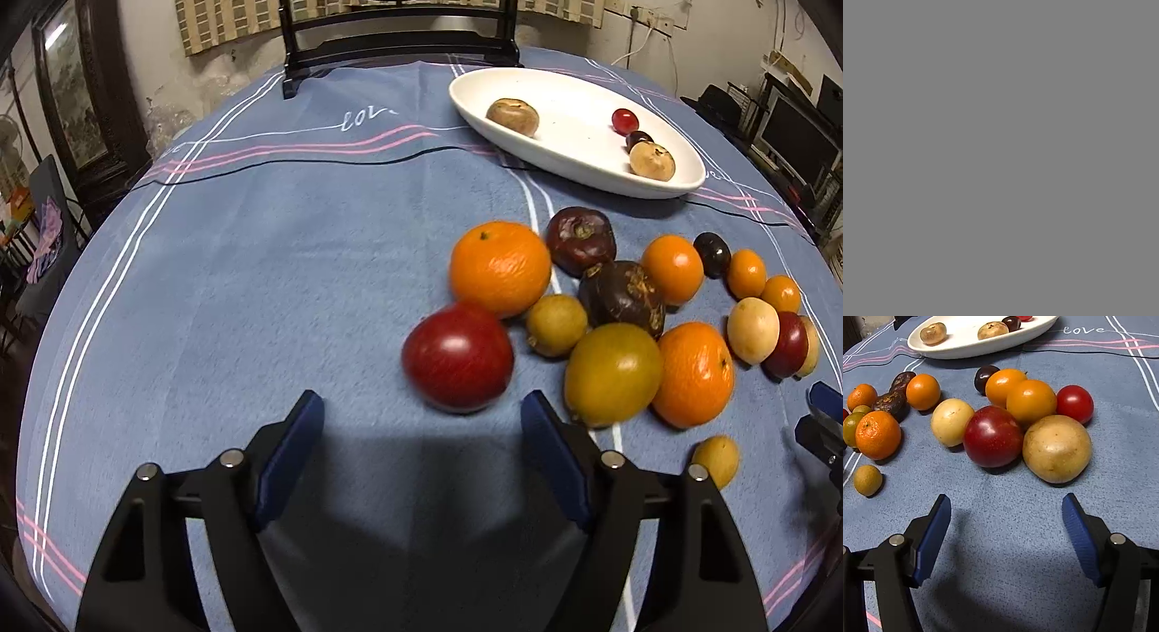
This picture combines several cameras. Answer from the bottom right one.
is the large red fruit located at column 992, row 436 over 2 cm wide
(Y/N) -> Y
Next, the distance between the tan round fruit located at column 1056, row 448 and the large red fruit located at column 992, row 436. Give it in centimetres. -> 4.0
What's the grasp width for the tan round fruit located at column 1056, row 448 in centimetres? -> 4.4
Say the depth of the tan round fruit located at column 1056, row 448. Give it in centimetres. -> 12.2
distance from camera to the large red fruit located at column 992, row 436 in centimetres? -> 13.1
